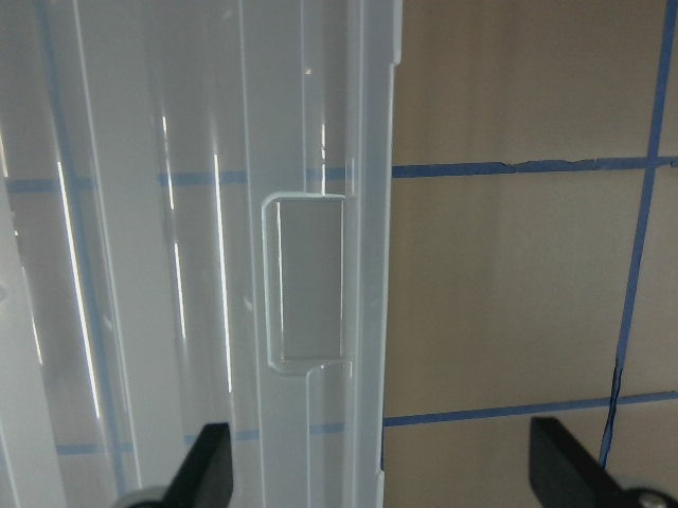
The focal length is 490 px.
what is distance of point 213,198 to the camera
Round it.
Approximately 39 centimetres.
Which one's nearer, point 120,443 or point 173,120?
That would be point 173,120.
Point 417,235 is how far from the camera? Round it.
Close to 42 centimetres.
